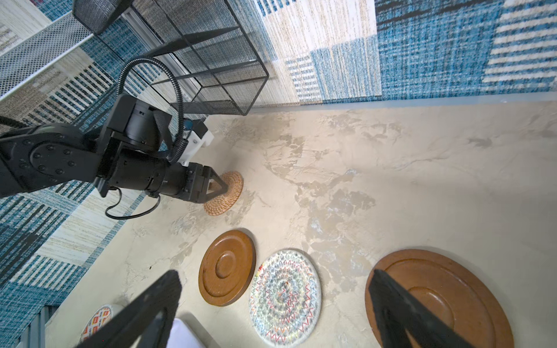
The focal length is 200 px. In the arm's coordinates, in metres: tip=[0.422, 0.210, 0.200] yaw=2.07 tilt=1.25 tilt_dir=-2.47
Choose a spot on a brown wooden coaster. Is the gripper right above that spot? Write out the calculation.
Brown wooden coaster: pixel (227, 267)
Going straight down, the gripper lands at: (351, 331)
Offset right in the image ≈ -0.182 m
Offset up in the image ≈ 0.087 m
Image right, in the arm's axes = (cos(yaw), sin(yaw)) = (cos(2.07), sin(2.07)) = (-0.479, 0.878)
Image up, in the arm's axes = (-sin(yaw), cos(yaw)) = (-0.878, -0.479)
Move = offset right × image right + offset up × image up = -0.182 × (-0.479, 0.878) + 0.087 × (-0.878, -0.479) = (0.011, -0.201) m
New position = tip + move = (0.422, 0.210) + (0.011, -0.201) = (0.433, 0.009) m
Distance to move = √(0.011² + (-0.201)²) = 0.201 m
Lined up (within 0.02 m)? 0.201 ≥ 0.02, so no
